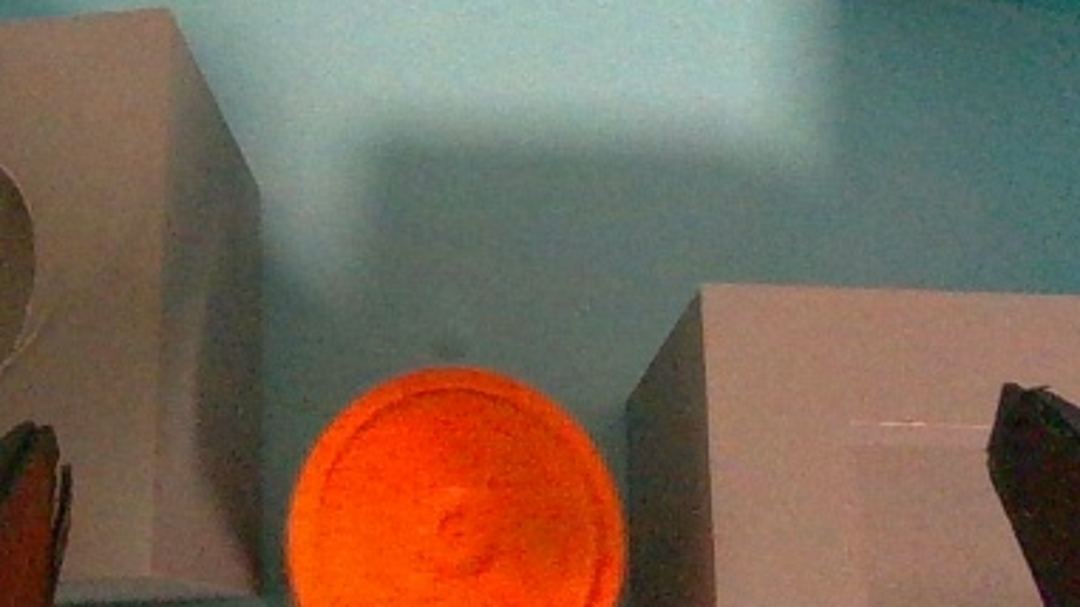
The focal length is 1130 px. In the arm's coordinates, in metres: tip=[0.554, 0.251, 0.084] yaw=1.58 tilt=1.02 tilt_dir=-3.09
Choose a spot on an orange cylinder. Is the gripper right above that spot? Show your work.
Orange cylinder: pixel (460, 540)
Going straight down, the gripper lands at: (472, 558)
Gap right in the picture ≈ -0.002 m
Gap up in the picture ≈ 0.002 m
Picture right, in the arm's axes = (cos(yaw), sin(yaw)) = (cos(1.58), sin(1.58)) = (-0.009, 1.000)
Picture up, in the arm's axes = (-sin(yaw), cos(yaw)) = (-1.000, -0.009)
Move = gap right × picture right + gap up × picture up = -0.002 × (-0.009, 1.000) + 0.002 × (-1.000, -0.009) = (-0.002, -0.002) m
Target = tip + move = (0.554, 0.251) + (-0.002, -0.002) = (0.552, 0.249) m
Distance to move = √((-0.002)² + (-0.002)²) = 0.003 m
Lined up (within 0.02 m)? 0.003 < 0.02, so yes
